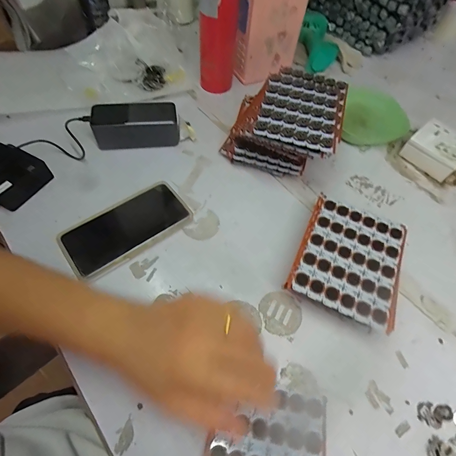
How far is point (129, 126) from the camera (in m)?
0.442
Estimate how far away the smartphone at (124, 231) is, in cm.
39.1
